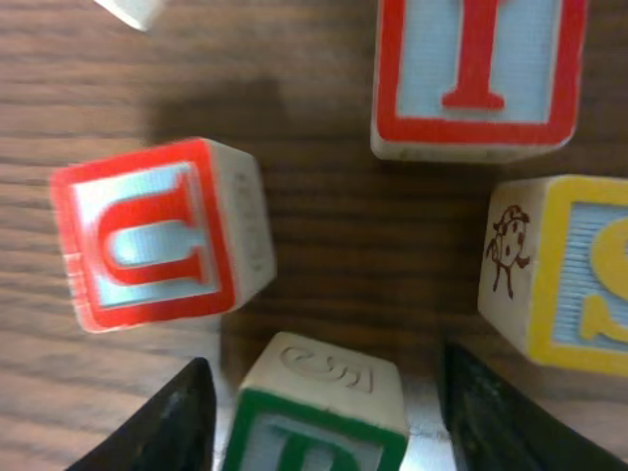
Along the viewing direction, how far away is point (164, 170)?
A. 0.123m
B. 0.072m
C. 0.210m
B. 0.072m
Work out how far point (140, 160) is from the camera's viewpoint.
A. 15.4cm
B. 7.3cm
B. 7.3cm
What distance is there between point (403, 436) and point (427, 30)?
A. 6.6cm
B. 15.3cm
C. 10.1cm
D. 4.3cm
A. 6.6cm
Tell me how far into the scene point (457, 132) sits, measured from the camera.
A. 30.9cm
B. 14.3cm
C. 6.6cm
C. 6.6cm
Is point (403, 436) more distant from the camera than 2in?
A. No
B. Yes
B. Yes
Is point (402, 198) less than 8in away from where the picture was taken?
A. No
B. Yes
B. Yes
